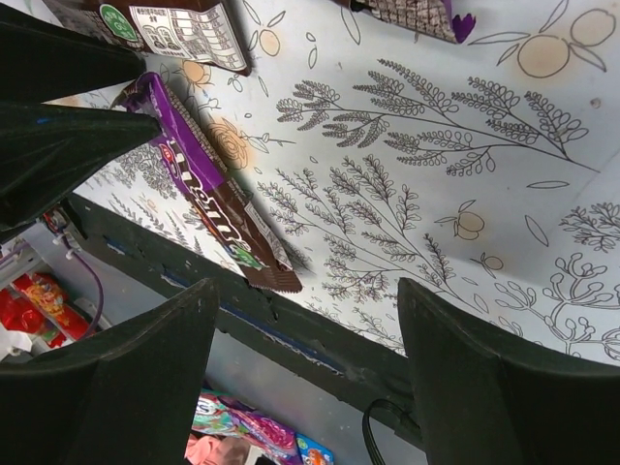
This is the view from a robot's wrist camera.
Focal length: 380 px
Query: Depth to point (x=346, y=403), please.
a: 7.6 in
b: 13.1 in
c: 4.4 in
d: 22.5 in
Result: b
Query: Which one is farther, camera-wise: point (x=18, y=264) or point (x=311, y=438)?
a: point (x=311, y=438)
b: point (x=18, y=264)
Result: b
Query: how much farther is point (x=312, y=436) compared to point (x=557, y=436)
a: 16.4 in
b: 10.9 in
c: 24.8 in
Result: a
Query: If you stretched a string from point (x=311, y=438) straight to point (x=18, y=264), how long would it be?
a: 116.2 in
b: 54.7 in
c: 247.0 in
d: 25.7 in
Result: d
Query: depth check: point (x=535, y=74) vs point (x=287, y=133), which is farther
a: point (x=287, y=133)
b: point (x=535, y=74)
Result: a
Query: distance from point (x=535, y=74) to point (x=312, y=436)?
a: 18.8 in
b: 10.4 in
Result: a
